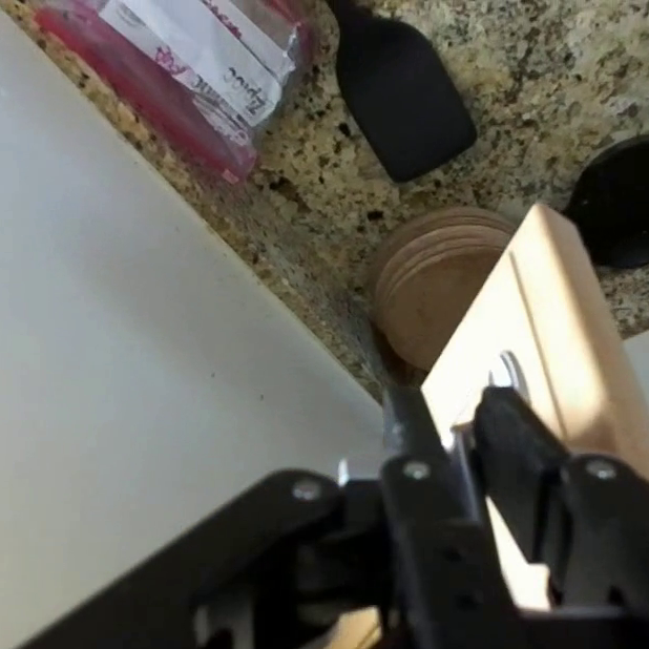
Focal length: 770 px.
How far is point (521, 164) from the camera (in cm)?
77.5
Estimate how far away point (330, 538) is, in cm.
11.9
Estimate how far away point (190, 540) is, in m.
0.108
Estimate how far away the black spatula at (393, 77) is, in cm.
68.1
